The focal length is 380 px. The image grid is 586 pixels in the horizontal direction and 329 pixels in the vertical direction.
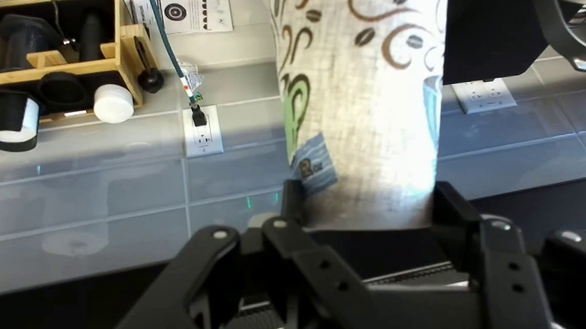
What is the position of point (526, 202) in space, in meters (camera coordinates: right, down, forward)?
(0.209, 0.034, 0.338)

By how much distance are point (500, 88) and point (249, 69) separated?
558 millimetres

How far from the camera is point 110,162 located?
0.699m

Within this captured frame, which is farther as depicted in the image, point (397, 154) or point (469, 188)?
point (469, 188)

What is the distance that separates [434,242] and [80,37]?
2.358 feet

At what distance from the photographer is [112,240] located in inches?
24.86

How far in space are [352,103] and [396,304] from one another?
0.256ft

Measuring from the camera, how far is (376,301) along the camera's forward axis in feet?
0.263

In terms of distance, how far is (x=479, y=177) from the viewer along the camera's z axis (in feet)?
2.417

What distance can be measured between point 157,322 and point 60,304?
0.250 meters

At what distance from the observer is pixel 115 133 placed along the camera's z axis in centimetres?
72.7

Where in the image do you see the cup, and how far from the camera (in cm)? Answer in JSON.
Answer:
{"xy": [364, 106], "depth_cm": 14.3}

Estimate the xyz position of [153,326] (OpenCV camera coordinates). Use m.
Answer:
(-0.030, 0.035, 0.082)

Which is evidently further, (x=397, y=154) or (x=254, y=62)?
(x=254, y=62)

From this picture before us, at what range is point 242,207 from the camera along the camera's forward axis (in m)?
0.672

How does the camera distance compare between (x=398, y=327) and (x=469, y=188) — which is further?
(x=469, y=188)

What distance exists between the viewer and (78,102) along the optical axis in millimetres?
674

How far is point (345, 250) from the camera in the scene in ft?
1.014
